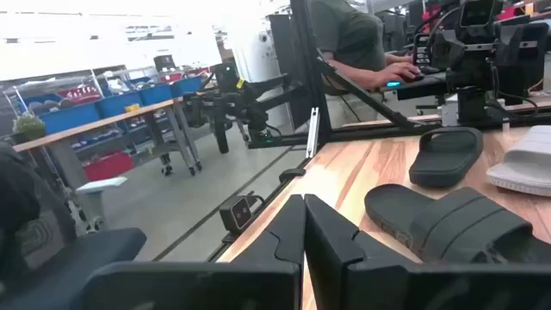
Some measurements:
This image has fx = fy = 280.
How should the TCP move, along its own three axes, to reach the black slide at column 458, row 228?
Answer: Right by 17.4 centimetres, down by 11.2 centimetres, forward by 14.2 centimetres
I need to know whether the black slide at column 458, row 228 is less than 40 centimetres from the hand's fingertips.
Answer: Yep
